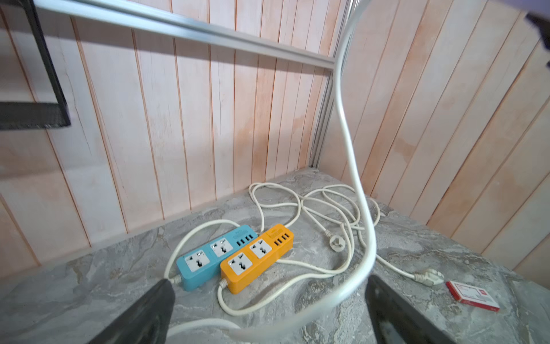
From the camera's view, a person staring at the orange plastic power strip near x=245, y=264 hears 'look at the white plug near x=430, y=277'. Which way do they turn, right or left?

right

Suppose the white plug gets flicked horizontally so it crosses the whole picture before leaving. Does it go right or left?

left

